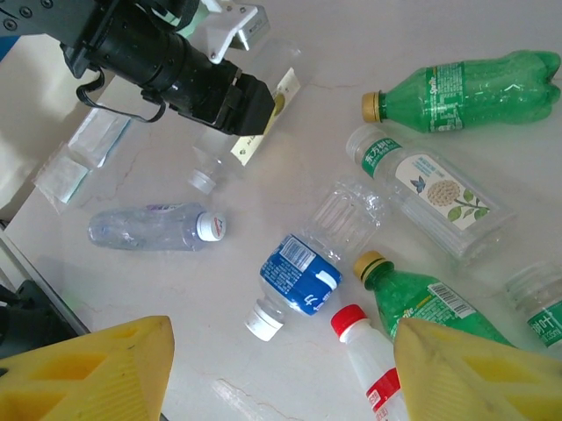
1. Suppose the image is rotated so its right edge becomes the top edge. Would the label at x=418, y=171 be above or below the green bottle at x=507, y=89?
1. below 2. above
1. below
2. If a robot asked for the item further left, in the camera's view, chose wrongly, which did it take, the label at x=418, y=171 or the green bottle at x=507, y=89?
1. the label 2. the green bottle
2. the green bottle
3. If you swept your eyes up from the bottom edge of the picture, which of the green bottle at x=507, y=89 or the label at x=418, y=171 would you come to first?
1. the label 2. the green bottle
1. the label
